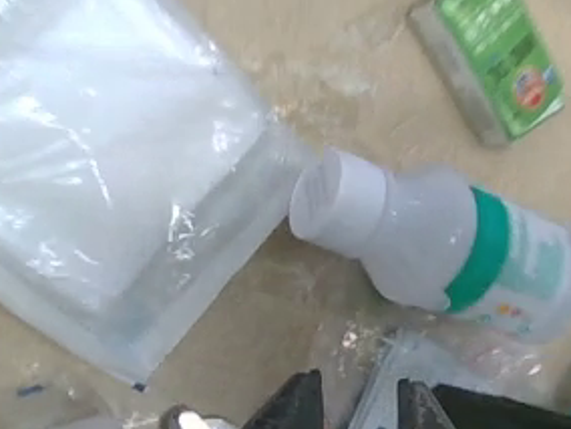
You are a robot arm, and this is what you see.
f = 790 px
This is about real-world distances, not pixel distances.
The estimated distance from the spot at pixel x=270, y=417 to the spot at pixel x=77, y=99 is 0.119 m.
The estimated distance from the spot at pixel x=171, y=224 to the spot at pixel x=224, y=309 is 0.038 m.
The estimated distance from the spot at pixel x=447, y=397 to the spot at pixel x=489, y=121 is 0.139 m.
The camera sees the spot at pixel x=447, y=397 at a depth of 0.168 m.
The distance between the lens and the spot at pixel x=171, y=224 is 0.219 m.
The depth of the spot at pixel x=489, y=121 is 0.279 m.
Depth comparison of the spot at pixel x=270, y=417 and the spot at pixel x=185, y=148: the farther is the spot at pixel x=185, y=148.
